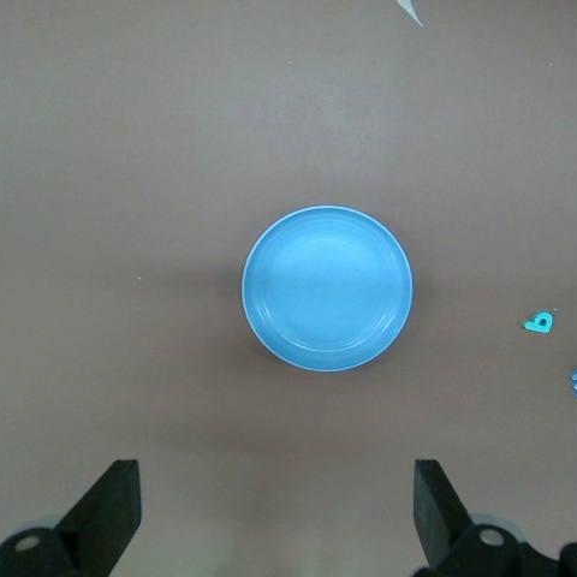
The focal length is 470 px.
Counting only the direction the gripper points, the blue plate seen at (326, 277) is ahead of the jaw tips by 39.3 centimetres.
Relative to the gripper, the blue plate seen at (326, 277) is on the right.
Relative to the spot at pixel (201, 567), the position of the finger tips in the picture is higher.
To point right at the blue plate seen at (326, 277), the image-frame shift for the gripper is up.
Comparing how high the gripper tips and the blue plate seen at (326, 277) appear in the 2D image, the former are lower.
